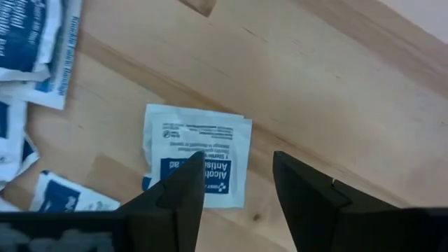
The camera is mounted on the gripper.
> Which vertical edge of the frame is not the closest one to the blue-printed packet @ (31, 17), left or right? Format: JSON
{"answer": "right"}
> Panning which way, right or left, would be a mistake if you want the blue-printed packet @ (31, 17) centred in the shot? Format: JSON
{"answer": "right"}
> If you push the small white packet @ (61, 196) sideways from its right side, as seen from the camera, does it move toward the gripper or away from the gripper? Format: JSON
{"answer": "away from the gripper"}
